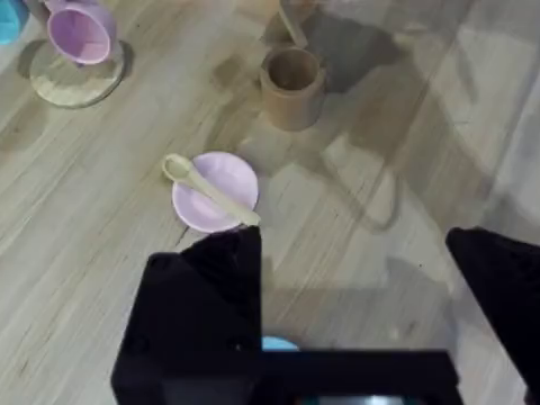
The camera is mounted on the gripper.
- range to the pink plate at x=230, y=173 (cm): 38.4
- depth reading for pixel x=237, y=217 (cm): 36.1
- pixel x=367, y=358–the pink plate at x=230, y=173 distance (cm): 30.5
- distant one of pixel x=356, y=385, pixel x=64, y=151: pixel x=64, y=151
- pixel x=70, y=357 depth (from camera) (cm): 34.0
